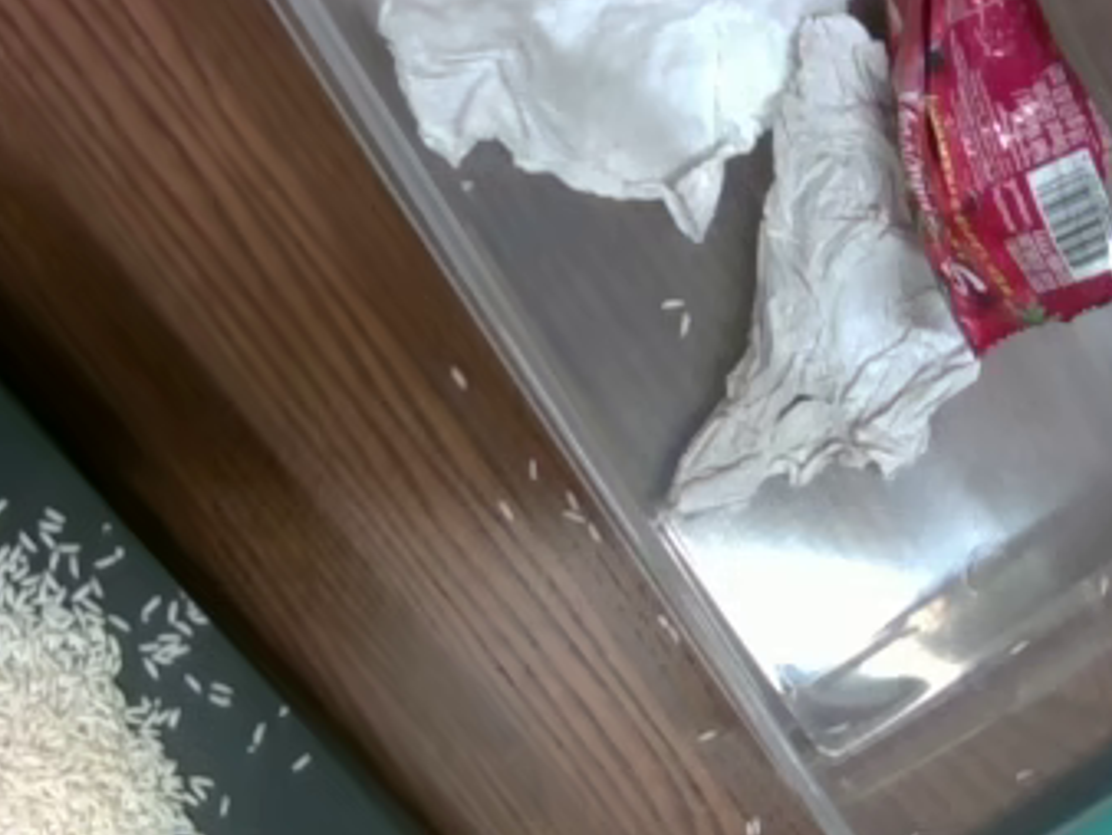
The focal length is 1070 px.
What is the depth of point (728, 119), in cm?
29.3
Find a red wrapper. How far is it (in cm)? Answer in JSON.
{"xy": [1005, 139], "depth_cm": 28.3}
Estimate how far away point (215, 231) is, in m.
0.295
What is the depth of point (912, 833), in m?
0.358
